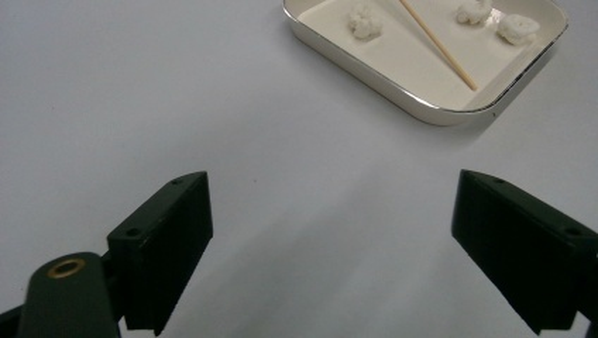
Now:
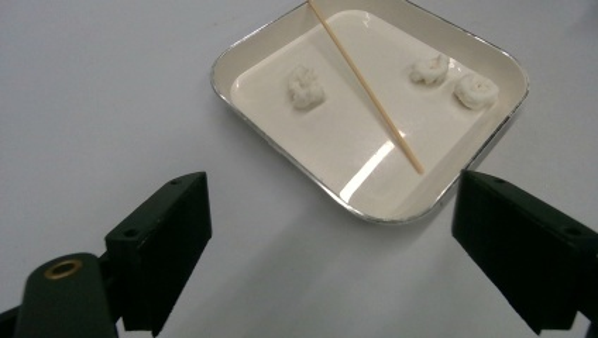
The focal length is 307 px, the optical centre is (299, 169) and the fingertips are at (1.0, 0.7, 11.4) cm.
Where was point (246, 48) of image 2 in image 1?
out of view
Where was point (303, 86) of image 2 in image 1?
[364, 18]
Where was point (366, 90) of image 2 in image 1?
[418, 28]
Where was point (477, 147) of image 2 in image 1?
[518, 73]
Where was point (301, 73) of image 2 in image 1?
[361, 9]
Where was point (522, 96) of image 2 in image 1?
[561, 30]
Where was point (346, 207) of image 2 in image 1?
[411, 112]
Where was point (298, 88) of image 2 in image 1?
[359, 19]
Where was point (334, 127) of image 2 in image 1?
[393, 54]
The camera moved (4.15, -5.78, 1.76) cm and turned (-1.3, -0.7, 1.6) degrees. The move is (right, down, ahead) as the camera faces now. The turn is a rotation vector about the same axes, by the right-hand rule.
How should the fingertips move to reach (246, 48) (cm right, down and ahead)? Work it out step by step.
In image 1: out of view, so can't triangulate
Depth by eye ≈ 19.7 cm
Right of the camera = (x - centre x) × depth / focal length = (246 - 299) × 19.7 / 307 = -3.4 cm
Down from the camera = (y - centre y) × depth / focal length = (48 - 169) × 19.7 / 307 = -7.8 cm
From the fingertips = (right, down, depth) - fingertips = (-3.4, -7.8, 19.7) - (1.0, 0.7, 11.4) = (-4.4, -8.5, 8.3) cm
Between the fingers? no
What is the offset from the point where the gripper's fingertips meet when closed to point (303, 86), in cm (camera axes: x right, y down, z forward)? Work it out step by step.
In image 1: (364, 18)
Lens distortion: small
With the camera's turn undone = (364, 18) rotated by (1.3, 0.7, -1.6) degrees = (364, 7)
Disparity in y = 7 - 86 = -79 px
Pixels from centre = 7 - 169 = -162 px
Depth = (focal length × move down - pixels from centre × move ahead) / disparity = (307 × (-5.78) - (-162) × 1.76) / (-79) = (-1774.46 - (-285.12)) / (-79) = -1489.34 / (-79) = 18.9 cm
Right of the camera = (x - centre x) × depth / focal length = (303 - 299) × 18.9 / 307 = 0.2 cm
Down from the camera = (y - centre y) × depth / focal length = (86 - 169) × 18.9 / 307 = -5.1 cm
From the fingertips = (right, down, depth) - fingertips = (0.2, -5.1, 18.9) - (1.0, 0.7, 11.4) = (-0.8, -5.8, 7.5) cm
Between the fingers? no
